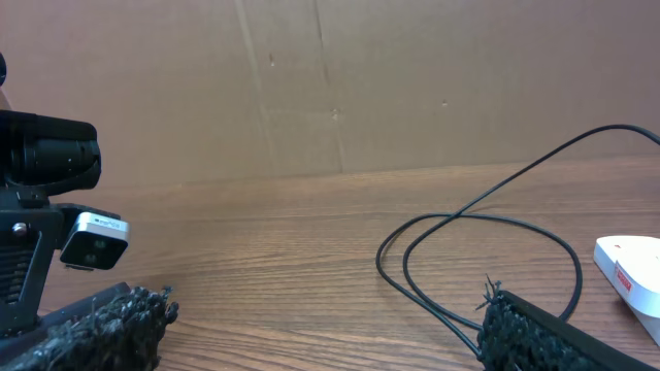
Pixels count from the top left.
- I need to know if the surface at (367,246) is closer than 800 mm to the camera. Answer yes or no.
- Yes.
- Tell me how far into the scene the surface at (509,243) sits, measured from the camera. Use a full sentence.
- The image puts the surface at (509,243) at a depth of 380 mm.
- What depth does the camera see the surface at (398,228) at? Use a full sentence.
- In camera coordinates, the surface at (398,228) has a depth of 452 mm.
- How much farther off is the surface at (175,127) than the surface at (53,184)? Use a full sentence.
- From the viewpoint, the surface at (175,127) is farther than the surface at (53,184) by approximately 421 mm.
